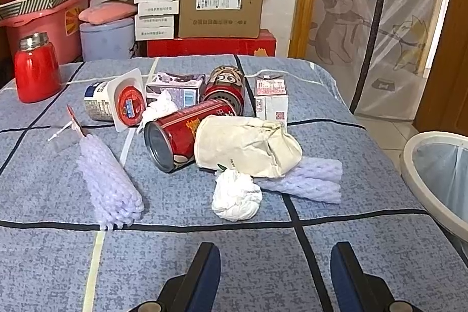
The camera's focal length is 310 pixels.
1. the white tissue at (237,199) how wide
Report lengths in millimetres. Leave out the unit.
36
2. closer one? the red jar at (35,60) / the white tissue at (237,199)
white tissue
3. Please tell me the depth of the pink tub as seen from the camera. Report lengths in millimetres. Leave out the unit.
643
